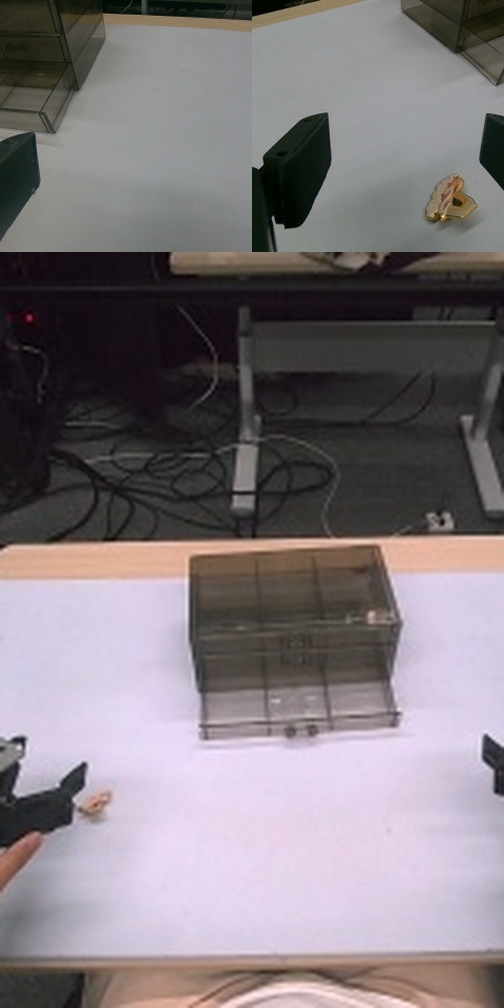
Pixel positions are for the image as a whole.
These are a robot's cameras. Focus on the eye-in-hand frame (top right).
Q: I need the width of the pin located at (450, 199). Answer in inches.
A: It's about 1.1 in across.
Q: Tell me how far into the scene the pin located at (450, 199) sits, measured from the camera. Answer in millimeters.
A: I'd estimate 154 mm.
